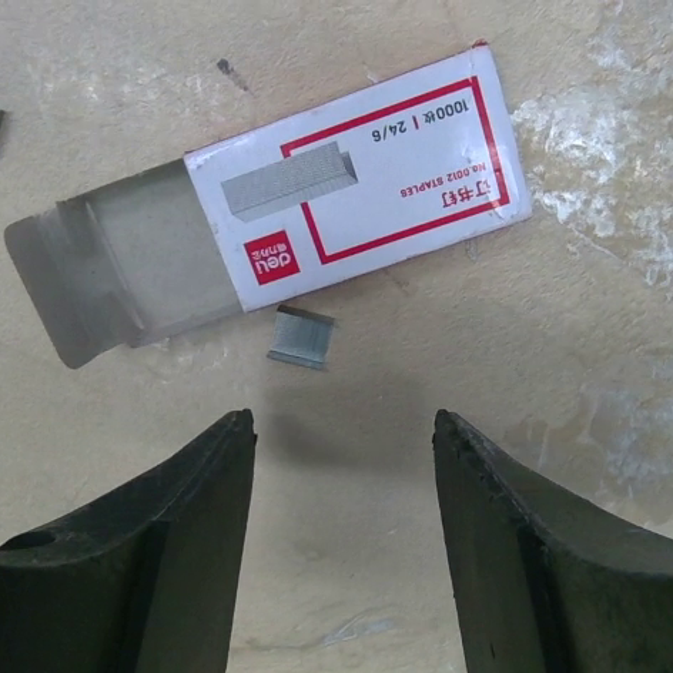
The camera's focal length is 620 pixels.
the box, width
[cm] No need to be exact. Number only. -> 4
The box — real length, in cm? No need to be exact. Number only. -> 11
